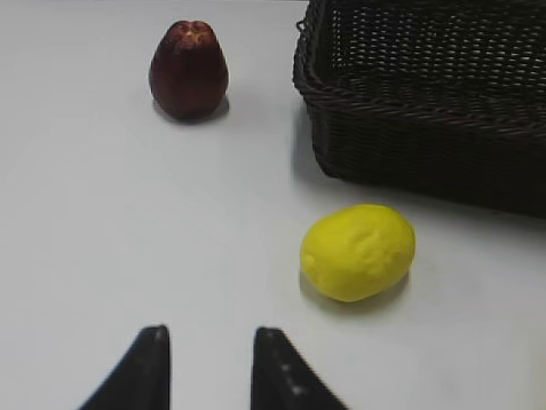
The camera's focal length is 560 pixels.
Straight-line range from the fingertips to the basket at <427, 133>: 32cm.
